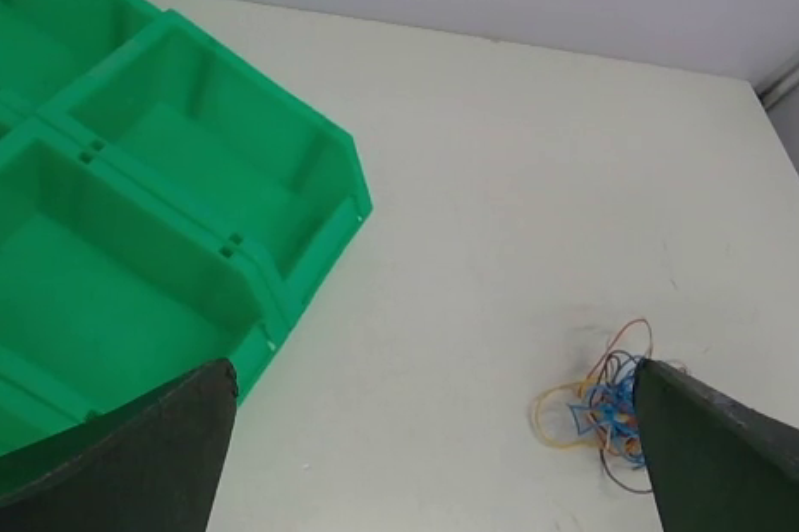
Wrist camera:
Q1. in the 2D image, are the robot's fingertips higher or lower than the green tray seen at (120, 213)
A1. lower

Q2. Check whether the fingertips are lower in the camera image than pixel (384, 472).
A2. no

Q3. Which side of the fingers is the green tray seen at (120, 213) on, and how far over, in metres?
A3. left 0.177 metres

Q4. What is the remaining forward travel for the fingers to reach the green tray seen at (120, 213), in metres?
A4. 0.192 metres

